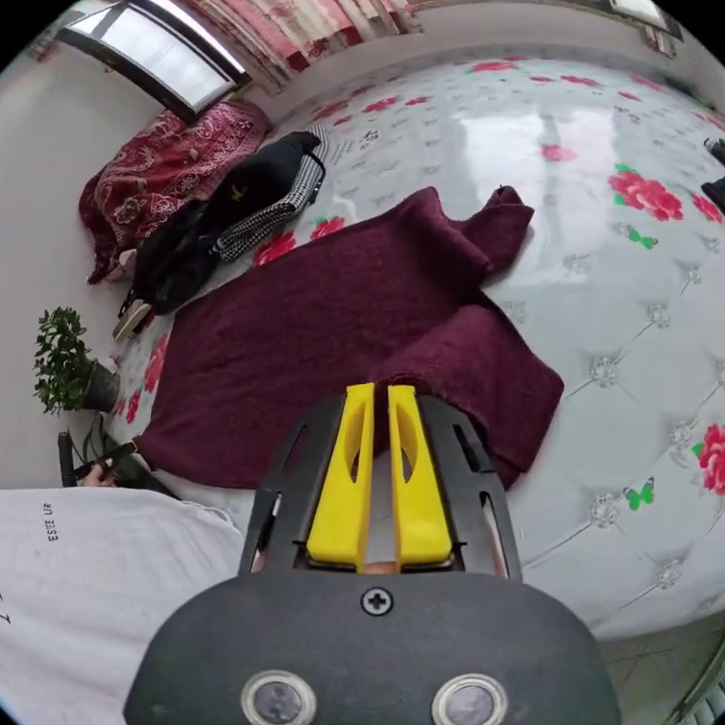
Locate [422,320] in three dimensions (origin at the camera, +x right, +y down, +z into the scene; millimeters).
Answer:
(76, -54, 336)

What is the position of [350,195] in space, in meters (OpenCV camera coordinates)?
(-0.030, -0.386, 0.564)

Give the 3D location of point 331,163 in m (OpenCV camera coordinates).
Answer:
(-0.093, -0.600, 0.697)

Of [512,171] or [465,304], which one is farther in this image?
[512,171]

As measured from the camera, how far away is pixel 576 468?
20.1 centimetres

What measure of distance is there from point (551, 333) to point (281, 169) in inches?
27.17

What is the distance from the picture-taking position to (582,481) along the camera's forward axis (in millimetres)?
193

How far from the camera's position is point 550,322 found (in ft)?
0.874

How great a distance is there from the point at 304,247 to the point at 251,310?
17.1cm

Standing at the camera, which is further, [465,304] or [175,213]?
[175,213]

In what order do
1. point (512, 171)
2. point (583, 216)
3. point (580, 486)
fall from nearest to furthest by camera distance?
point (580, 486) → point (583, 216) → point (512, 171)

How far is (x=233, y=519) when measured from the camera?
0.369 metres

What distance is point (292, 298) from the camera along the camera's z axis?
1.568 ft

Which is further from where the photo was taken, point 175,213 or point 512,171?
point 175,213

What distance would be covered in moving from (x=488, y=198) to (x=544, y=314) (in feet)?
0.798

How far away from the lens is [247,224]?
0.632 meters

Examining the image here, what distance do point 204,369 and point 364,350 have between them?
0.420 metres

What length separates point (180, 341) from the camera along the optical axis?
27.26 inches

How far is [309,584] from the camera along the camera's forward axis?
43 millimetres

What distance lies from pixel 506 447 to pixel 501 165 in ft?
1.663

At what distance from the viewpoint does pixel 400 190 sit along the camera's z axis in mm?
487

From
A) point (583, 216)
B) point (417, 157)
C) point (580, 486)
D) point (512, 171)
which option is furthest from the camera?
point (417, 157)

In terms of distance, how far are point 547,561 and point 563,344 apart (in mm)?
229
